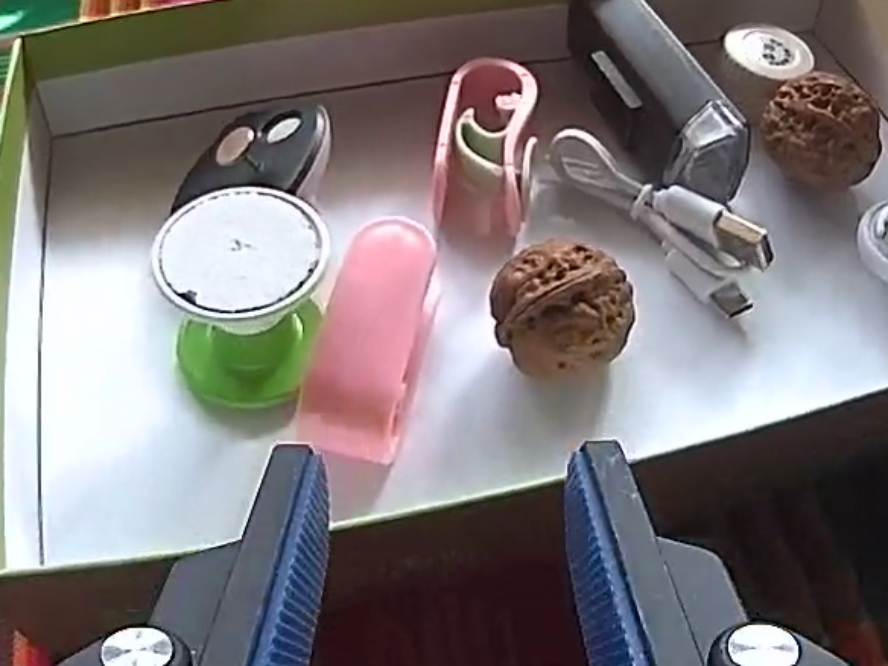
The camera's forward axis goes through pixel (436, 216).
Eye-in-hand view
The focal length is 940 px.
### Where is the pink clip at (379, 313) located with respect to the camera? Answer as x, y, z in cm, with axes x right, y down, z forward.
(-1.2, 1.5, 17.4)

